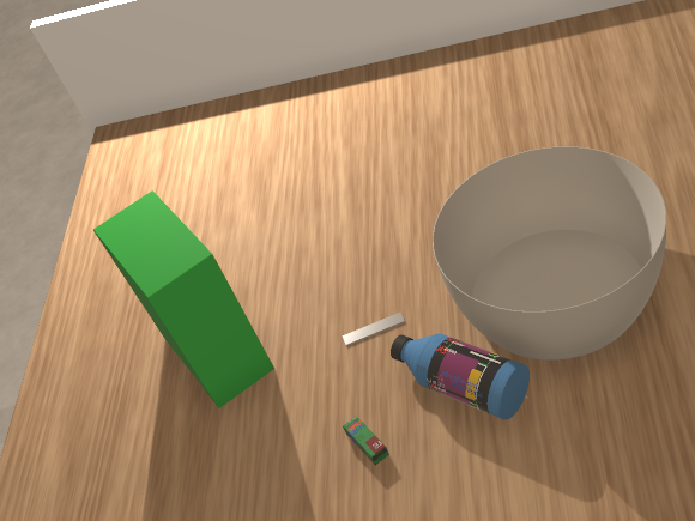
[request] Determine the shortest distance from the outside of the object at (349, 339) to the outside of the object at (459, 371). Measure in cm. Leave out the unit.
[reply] 5.6
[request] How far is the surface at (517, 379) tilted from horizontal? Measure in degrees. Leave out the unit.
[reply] 89
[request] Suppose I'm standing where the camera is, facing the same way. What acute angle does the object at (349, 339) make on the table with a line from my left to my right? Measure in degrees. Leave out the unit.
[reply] 17
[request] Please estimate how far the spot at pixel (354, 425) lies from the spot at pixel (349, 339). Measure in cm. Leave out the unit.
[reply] 14.2
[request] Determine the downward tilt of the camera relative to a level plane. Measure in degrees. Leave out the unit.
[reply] 44
